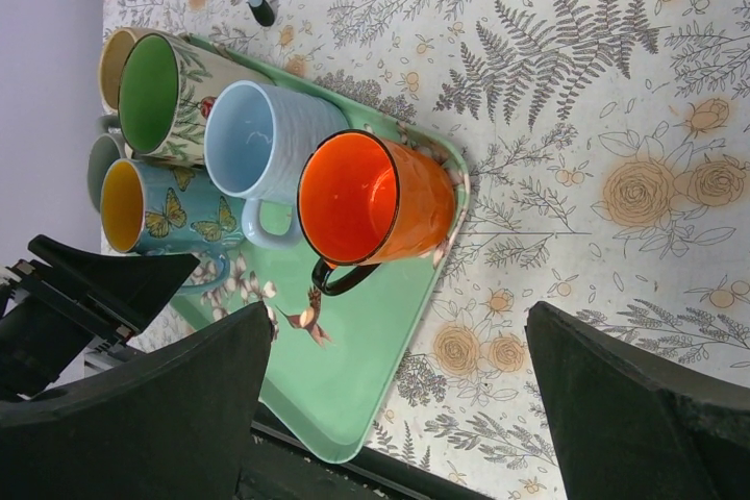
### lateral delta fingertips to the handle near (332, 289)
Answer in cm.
Should be 5 centimeters to the left.

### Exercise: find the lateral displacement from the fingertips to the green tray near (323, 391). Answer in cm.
Roughly 7 centimeters to the left.

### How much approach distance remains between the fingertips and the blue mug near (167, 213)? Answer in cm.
20 centimeters in the pointing direction.

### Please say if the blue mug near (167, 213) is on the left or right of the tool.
For the blue mug near (167, 213), it's left.

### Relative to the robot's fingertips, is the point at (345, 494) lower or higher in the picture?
In the picture, the point at (345, 494) appears lower than the robot's fingertips.

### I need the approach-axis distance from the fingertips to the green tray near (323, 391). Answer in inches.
The green tray near (323, 391): 4 inches.

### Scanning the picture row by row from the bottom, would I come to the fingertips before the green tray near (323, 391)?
No.

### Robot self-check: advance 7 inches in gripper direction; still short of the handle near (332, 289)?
no

